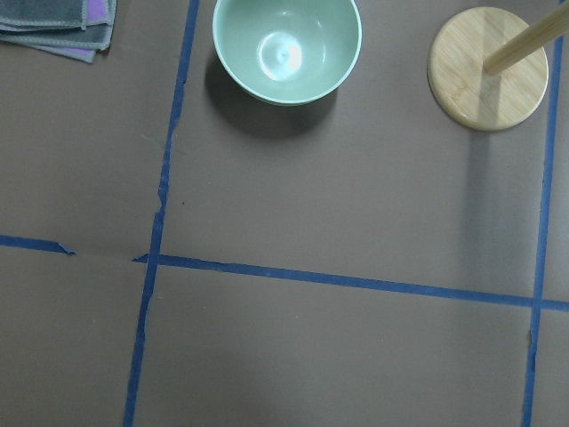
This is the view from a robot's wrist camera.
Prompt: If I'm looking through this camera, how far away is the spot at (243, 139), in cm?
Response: 41.3 cm

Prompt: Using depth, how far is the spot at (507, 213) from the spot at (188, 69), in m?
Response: 0.363 m

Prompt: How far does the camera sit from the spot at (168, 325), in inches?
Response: 15.6 in

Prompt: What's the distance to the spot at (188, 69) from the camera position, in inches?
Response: 16.2 in

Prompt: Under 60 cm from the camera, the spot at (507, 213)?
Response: Yes

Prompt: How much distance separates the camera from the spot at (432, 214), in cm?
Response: 42.9 cm

